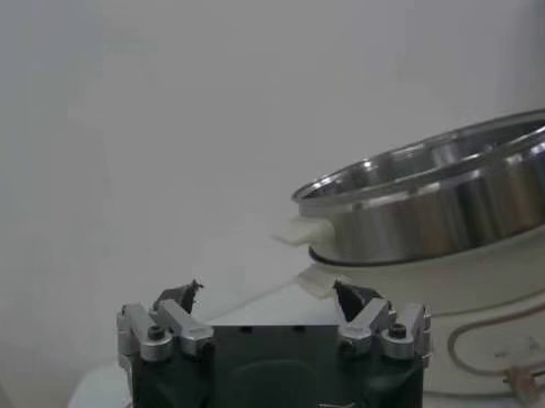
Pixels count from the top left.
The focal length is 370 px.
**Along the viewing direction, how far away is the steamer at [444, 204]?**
31.0 centimeters.

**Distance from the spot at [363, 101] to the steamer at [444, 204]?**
55.2 centimeters.

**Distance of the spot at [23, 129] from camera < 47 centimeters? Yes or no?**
No.

